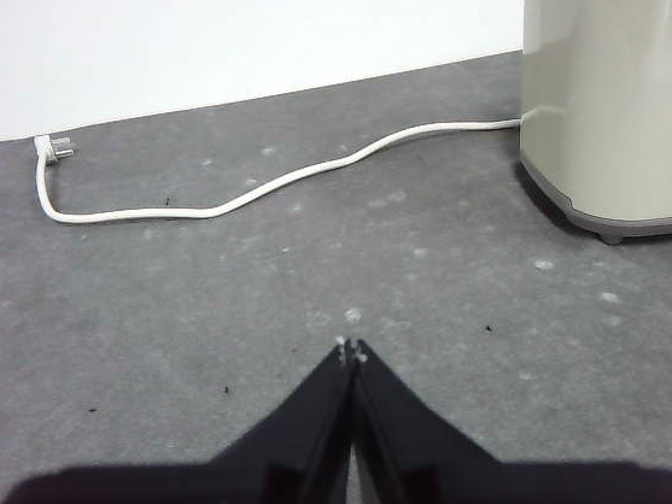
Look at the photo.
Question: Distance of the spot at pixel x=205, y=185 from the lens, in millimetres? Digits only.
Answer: 538

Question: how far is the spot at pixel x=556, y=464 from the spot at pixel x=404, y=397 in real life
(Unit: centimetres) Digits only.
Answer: 4.4

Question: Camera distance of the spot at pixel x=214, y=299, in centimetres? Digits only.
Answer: 37.9

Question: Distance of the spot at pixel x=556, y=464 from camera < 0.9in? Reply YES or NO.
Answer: NO.

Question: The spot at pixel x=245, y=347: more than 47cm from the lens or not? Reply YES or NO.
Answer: NO.

